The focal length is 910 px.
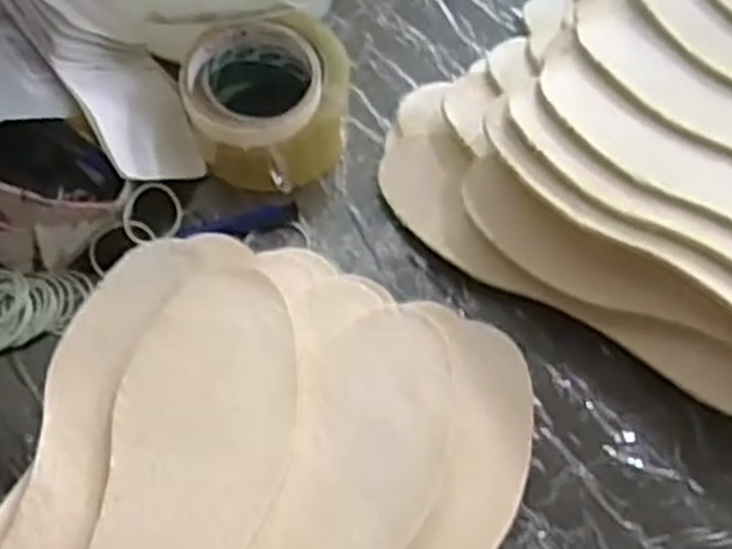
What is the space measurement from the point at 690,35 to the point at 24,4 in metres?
0.413

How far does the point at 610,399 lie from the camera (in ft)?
1.780

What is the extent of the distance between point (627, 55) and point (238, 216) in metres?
0.263

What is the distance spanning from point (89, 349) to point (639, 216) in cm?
31.2

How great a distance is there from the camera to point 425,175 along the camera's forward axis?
58.2cm

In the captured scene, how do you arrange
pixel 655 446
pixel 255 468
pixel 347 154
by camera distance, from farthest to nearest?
pixel 347 154 → pixel 655 446 → pixel 255 468

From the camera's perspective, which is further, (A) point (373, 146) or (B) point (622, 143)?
(A) point (373, 146)

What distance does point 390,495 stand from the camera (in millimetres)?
475

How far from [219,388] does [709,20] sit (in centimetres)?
37.7

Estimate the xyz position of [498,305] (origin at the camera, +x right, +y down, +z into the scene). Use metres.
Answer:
(0.081, 0.018, 0.560)

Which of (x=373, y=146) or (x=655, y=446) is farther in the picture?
(x=373, y=146)

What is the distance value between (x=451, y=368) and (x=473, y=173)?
0.411ft

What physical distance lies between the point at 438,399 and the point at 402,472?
4.4 centimetres

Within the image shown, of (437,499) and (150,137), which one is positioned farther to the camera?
(150,137)

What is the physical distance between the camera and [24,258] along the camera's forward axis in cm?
54.9

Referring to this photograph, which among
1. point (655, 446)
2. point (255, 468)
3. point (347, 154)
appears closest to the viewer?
point (255, 468)

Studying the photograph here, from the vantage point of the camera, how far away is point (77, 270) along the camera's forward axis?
563 mm

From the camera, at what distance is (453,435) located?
487mm

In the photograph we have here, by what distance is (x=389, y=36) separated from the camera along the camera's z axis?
2.146 ft

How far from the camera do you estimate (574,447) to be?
0.520m

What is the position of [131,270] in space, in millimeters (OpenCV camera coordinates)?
(-138, -3, 527)

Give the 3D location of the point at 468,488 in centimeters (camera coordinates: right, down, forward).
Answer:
(5.3, 11.1, 48.5)

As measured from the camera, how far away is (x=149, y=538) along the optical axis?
450mm
